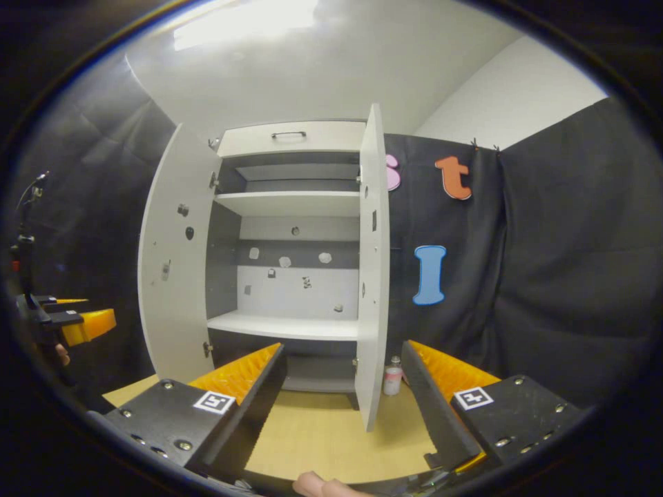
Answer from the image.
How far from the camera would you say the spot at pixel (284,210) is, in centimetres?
I'd say 76.4 centimetres.
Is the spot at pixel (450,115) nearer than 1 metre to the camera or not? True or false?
False
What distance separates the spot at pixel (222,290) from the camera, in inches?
It's 27.5 inches away.
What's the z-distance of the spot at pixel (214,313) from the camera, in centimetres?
Roughly 61.5 centimetres.
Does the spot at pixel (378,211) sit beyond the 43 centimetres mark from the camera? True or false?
False
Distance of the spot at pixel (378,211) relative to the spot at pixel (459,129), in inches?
roughly 76.3 inches
